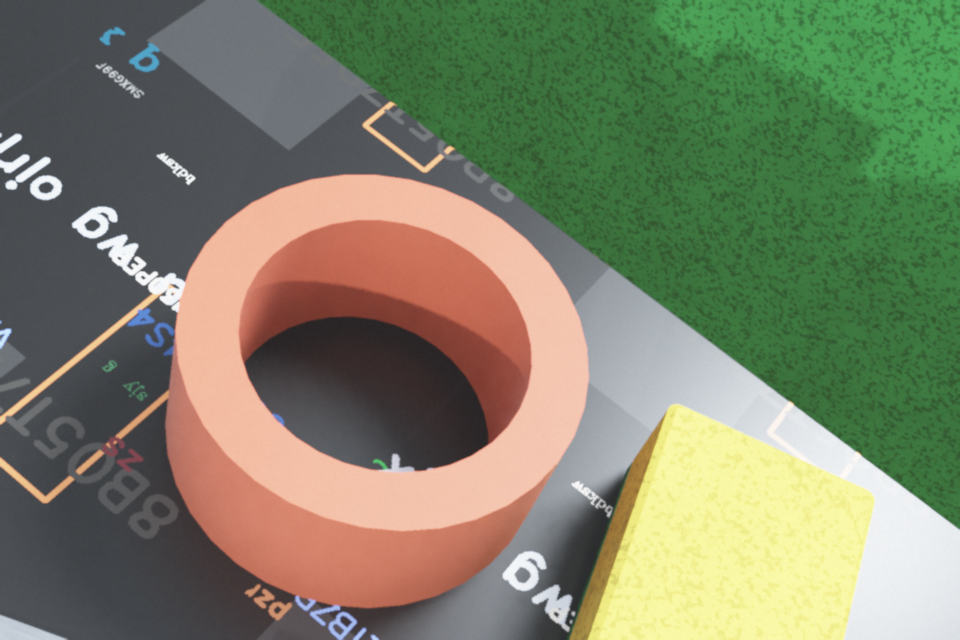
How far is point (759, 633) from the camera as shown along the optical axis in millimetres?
358

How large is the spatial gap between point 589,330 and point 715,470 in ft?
0.263

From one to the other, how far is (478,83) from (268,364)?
0.402 m

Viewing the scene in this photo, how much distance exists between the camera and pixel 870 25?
0.614m

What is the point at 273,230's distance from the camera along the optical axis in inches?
15.00

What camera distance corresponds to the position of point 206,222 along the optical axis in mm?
436

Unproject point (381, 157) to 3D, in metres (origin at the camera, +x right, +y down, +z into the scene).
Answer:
(-0.032, -0.052, 0.466)

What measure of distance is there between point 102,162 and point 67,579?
5.32 inches

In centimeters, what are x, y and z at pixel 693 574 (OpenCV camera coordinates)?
(5.4, 6.4, 36.3)

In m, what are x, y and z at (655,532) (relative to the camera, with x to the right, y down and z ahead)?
(0.044, 0.054, 0.367)

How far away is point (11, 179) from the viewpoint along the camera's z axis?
0.428 meters

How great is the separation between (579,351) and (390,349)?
0.069 m

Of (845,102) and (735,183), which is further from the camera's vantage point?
(735,183)

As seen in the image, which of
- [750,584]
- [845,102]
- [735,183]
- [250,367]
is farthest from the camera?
[735,183]

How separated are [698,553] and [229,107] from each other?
209 millimetres

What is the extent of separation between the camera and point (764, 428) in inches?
17.41

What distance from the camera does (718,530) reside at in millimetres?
372

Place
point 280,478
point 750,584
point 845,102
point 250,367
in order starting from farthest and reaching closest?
point 845,102
point 250,367
point 750,584
point 280,478

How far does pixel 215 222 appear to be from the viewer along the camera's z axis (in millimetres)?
437

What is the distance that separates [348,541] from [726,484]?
0.102 meters

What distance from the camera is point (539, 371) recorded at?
1.233 feet

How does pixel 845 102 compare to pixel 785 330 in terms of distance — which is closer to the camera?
pixel 845 102
